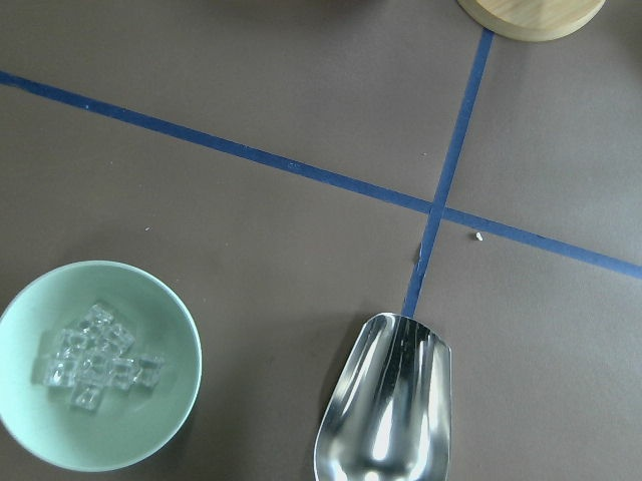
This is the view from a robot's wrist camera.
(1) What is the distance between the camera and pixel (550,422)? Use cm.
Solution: 37.0 cm
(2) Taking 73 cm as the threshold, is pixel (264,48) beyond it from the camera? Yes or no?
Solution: no
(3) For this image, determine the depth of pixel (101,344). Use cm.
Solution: 34.3 cm
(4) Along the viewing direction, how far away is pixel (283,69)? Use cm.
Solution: 37.2 cm
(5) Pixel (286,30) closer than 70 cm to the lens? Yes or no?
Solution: yes
